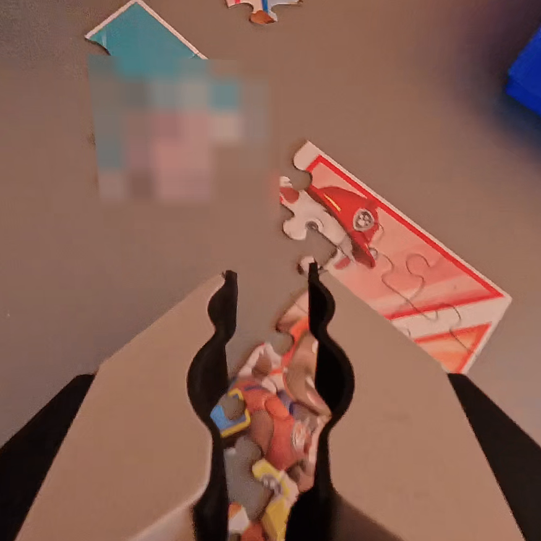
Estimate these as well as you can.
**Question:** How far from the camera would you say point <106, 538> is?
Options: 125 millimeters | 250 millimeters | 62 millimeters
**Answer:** 62 millimeters

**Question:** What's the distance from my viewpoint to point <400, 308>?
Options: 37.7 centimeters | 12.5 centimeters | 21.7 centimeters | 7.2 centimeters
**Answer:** 21.7 centimeters

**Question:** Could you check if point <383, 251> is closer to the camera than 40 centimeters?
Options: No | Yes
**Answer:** Yes

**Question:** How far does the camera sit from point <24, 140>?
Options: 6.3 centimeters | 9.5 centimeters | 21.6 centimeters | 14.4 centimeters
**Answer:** 21.6 centimeters

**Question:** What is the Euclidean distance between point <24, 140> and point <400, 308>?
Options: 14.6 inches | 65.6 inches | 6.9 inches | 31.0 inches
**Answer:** 6.9 inches

